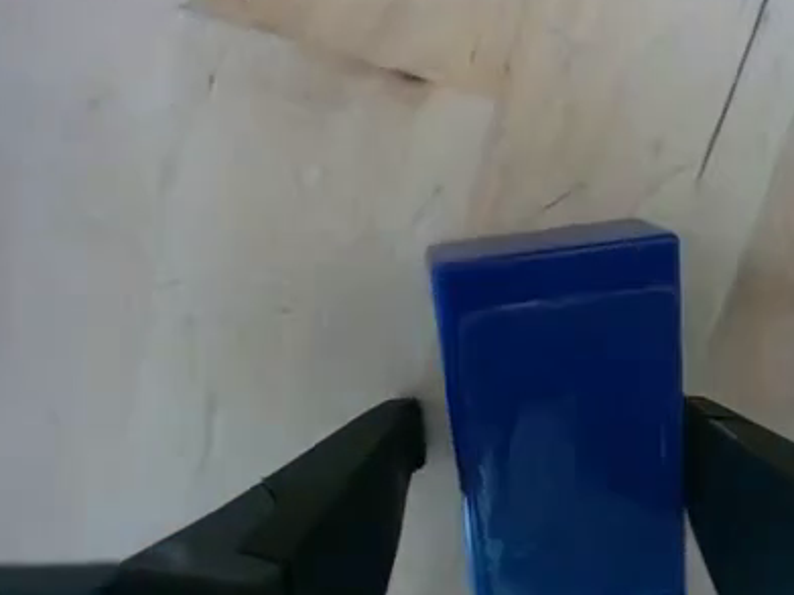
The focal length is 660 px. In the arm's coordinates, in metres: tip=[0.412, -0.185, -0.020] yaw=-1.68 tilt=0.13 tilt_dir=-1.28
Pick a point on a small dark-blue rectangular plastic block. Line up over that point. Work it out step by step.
Small dark-blue rectangular plastic block: pixel (563, 425)
Spot straight below the gripper: (543, 422)
Gap right in the image ≈ -0.002 m
Gap up in the image ≈ 0.012 m
Image right, in the arm's axes = (cos(yaw), sin(yaw)) = (cos(-1.68), sin(-1.68)) = (-0.109, -0.994)
Image up, in the arm's axes = (-sin(yaw), cos(yaw)) = (0.994, -0.109)
Move = gap right × image right + gap up × image up = -0.002 × (-0.109, -0.994) + 0.012 × (0.994, -0.109) = (0.012, 0.001) m
Goal = tip + move = (0.412, -0.185) + (0.012, 0.001) = (0.424, -0.184) m
Distance to move = √(0.012² + 0.001²) = 0.012 m
Lined up to begin with (within 0.02 m)? 0.012 < 0.02, so yes
